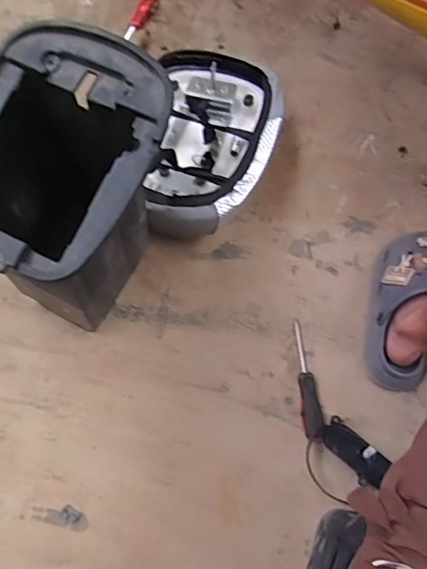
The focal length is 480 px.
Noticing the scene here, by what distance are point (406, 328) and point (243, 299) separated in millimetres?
252

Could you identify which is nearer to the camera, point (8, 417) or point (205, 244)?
point (8, 417)

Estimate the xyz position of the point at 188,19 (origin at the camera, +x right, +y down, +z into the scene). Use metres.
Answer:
(-0.065, -0.580, 1.106)

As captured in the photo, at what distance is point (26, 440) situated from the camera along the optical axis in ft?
2.420

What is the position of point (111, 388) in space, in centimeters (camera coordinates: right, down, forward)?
(-17.3, 17.5, 77.4)

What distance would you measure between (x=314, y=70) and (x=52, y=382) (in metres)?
0.809

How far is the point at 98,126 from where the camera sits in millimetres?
608

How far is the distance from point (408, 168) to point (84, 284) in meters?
0.668

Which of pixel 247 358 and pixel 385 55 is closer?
pixel 247 358

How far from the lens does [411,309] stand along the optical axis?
2.485 feet

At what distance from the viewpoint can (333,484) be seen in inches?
29.07

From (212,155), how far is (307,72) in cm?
31.0

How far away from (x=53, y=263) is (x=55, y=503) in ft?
1.338

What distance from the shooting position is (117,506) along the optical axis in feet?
2.313

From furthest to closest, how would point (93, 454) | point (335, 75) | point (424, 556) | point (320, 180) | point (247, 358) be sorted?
point (335, 75) > point (320, 180) > point (247, 358) > point (93, 454) > point (424, 556)

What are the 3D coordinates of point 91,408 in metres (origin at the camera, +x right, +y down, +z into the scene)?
(-0.202, 0.205, 0.759)

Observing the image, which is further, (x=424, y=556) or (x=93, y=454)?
(x=93, y=454)

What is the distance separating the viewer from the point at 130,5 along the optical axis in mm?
1109

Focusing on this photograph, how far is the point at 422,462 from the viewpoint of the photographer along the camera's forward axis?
1.518 ft

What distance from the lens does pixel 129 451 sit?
73.6 centimetres

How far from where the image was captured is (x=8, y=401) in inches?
29.72

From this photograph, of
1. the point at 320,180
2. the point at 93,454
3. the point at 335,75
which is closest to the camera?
the point at 93,454

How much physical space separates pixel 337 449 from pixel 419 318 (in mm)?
227
